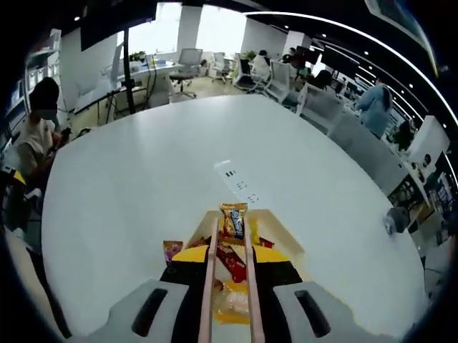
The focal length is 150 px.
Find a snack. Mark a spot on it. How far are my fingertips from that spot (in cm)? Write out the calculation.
Where the fingertips would meet: pixel (244, 237), depth ~ 12.8 cm
Snack: pixel (231, 232), depth ~ 12.6 cm
Ahead = object depth - fingertip depth = 12.6 - 12.8 = -0.2 cm
Right of the fingertips ~ -1.2 cm
Down from the fingertips ~ -0.6 cm
Distance = sqrt(ahead**2 + right**2 + down**2) = sqrt((-0.2)**2 + (-1.2)**2 + (-0.6)**2) = 1.4 cm
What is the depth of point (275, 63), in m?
1.52
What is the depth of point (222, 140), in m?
0.45
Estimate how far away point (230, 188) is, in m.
0.34
